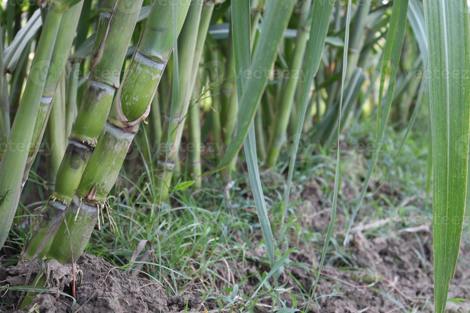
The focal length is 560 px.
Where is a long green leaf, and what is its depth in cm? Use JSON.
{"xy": [21, 41], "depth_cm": 77.9}
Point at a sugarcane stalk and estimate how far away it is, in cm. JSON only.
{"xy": [228, 103], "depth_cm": 102.4}
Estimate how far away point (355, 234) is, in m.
1.01
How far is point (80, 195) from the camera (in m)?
0.60
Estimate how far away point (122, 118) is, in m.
0.58
